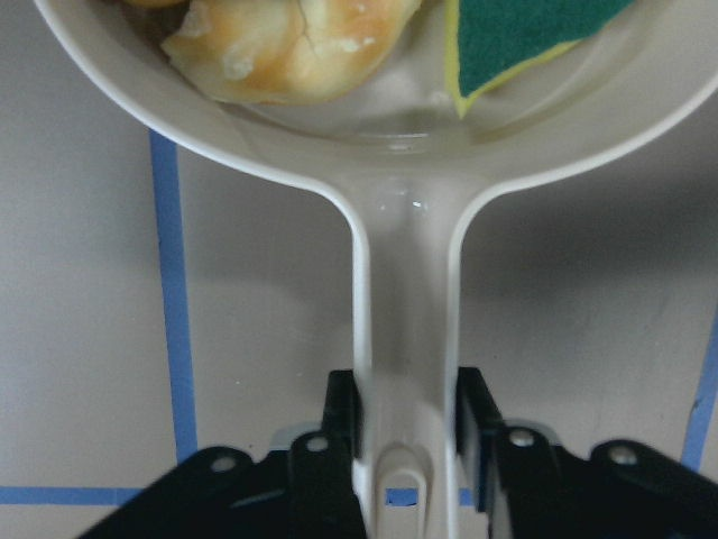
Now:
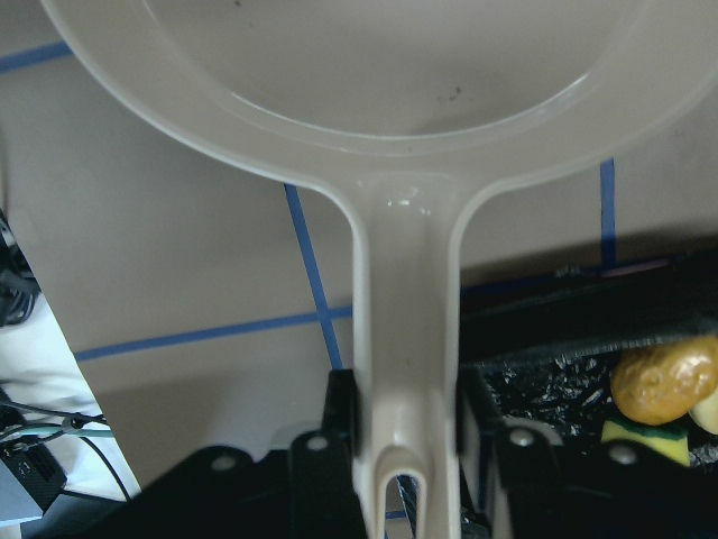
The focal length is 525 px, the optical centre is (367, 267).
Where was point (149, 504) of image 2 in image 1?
on the gripper
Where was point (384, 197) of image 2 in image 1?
moved
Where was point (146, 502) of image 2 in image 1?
on the gripper
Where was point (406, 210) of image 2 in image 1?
moved
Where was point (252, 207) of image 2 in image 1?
out of view
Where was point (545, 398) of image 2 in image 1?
out of view
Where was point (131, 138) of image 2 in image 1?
out of view
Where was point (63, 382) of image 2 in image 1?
out of view
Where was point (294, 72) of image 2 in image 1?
out of view
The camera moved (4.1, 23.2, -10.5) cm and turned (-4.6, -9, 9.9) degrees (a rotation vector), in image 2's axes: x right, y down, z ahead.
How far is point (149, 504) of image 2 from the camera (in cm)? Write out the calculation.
In image 1: it moves with the camera, so can't triangulate
Depth ≈ 9.1 cm
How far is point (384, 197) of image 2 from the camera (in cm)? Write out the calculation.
In image 1: it moved, so can't triangulate
Depth ≈ 14.9 cm
